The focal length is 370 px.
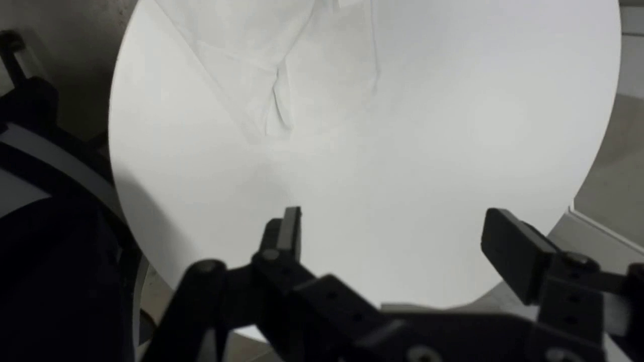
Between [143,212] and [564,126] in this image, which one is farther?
[564,126]

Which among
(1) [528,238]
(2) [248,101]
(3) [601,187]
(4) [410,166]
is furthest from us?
(3) [601,187]

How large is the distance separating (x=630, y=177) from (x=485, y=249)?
117.7cm

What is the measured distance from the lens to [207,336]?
0.085m

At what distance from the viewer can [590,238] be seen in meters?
1.279

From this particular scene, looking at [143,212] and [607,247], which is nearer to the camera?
[143,212]

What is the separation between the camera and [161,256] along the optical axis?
0.606m

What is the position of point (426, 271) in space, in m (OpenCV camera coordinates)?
(0.223, 0.193, 0.792)

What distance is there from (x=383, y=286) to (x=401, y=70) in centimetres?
44.7

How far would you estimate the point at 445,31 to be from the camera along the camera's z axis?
56.1 centimetres

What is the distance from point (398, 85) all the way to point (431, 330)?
53.7 cm

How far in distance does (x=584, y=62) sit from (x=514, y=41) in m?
0.120

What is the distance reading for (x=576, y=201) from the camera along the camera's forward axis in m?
1.277

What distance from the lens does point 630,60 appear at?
739mm

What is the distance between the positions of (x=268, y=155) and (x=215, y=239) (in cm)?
17.4

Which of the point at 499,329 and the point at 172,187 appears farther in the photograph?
the point at 172,187

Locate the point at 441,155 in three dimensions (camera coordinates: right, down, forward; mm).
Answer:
(215, -47, 667)

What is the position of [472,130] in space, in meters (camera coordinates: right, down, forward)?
(0.267, -0.090, 0.656)

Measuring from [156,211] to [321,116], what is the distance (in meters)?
0.295

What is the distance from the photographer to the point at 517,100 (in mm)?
644

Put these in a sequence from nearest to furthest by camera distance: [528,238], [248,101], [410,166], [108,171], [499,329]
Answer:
1. [499,329]
2. [528,238]
3. [248,101]
4. [410,166]
5. [108,171]

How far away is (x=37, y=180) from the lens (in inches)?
26.81

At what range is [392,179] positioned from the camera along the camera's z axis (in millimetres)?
665
